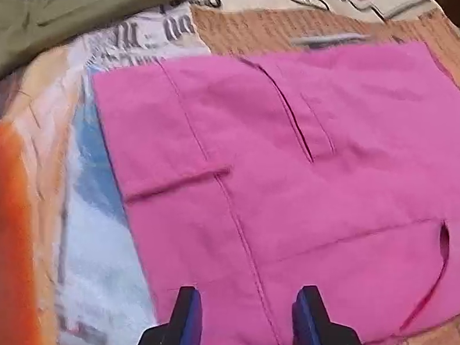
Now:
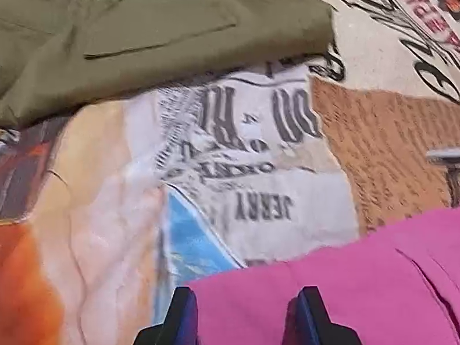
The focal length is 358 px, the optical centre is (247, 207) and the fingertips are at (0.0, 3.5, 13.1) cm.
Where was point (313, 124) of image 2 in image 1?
[193, 31]
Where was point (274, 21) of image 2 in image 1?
out of view
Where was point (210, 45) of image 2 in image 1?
out of view
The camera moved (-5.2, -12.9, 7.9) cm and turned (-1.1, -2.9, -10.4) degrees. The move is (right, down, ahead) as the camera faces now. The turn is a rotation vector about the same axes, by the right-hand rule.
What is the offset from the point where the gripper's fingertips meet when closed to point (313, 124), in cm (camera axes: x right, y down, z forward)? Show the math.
In image 1: (193, 31)
Lens distortion: too large to triangulate
Estimated depth ≈ 23.9 cm
Right of the camera ≈ 4.6 cm
Down from the camera ≈ -5.7 cm
From the fingertips = (right, down, depth) - fingertips = (4.6, -5.7, 23.9) - (0.0, 3.5, 13.1) = (4.6, -9.2, 10.8) cm
Between the fingers? no
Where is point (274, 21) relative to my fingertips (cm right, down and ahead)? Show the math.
In image 1: out of view, so can't triangulate
Estimated depth ≈ 24.5 cm
Right of the camera ≈ 2.1 cm
Down from the camera ≈ -14.2 cm
From the fingertips = (right, down, depth) - fingertips = (2.1, -14.2, 24.5) - (0.0, 3.5, 13.1) = (2.1, -17.7, 11.4) cm
Between the fingers? no
